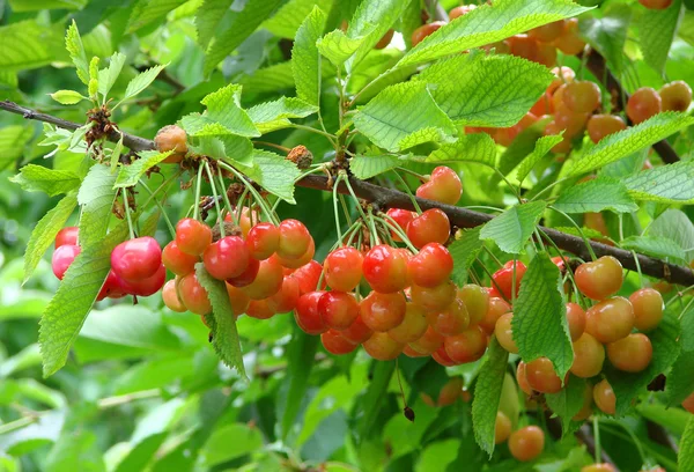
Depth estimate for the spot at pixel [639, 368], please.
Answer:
0.588 meters
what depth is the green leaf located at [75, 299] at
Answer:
0.530 meters
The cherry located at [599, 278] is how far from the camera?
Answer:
0.576 meters
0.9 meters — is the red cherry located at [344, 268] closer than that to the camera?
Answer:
Yep
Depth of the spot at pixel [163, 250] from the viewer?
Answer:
0.543 meters
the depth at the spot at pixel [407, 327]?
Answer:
0.568 meters
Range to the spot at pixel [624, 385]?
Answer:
0.592 meters
